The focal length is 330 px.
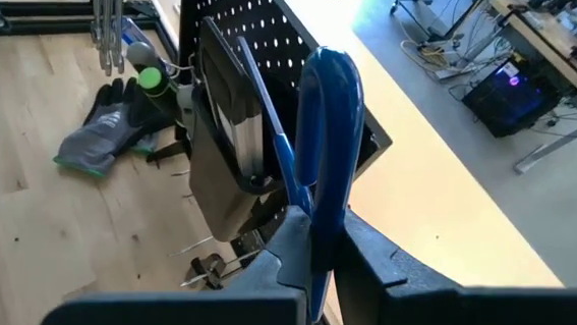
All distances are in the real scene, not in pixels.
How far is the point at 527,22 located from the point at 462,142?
922 millimetres

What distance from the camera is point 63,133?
0.578 metres

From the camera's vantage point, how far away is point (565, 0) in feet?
8.502

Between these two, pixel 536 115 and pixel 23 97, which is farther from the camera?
pixel 536 115

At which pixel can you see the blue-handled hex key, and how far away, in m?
(326, 123), 0.077 m

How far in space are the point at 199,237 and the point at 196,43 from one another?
0.319m

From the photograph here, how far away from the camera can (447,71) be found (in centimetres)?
293.0

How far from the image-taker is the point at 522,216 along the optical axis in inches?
91.68

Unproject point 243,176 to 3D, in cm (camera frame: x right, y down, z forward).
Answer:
(-3.1, 1.0, 23.0)

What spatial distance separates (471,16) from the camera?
2969 mm

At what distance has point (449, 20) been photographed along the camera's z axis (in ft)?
10.463

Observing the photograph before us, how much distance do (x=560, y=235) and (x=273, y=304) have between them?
10.182ft

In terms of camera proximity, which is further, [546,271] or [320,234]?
[546,271]

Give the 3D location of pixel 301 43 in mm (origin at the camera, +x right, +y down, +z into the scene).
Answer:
(11, -94, 260)

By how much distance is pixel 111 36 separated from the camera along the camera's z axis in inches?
13.71

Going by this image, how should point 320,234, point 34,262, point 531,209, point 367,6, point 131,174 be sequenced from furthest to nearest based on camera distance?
1. point 367,6
2. point 531,209
3. point 131,174
4. point 34,262
5. point 320,234

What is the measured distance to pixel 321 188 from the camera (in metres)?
0.084

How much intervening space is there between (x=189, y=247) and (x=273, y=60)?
380 mm

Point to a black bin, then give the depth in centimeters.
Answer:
(224, 133), 22.2 centimeters
